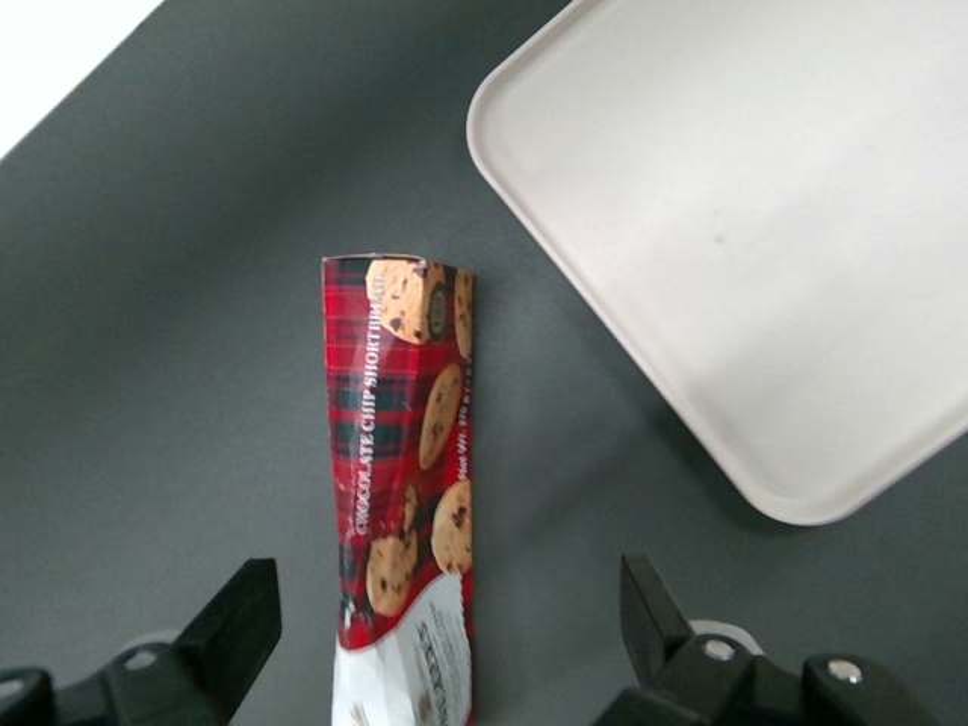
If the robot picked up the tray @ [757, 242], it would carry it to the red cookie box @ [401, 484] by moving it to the left in the frame.
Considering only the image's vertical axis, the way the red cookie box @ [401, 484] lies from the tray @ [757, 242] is down.
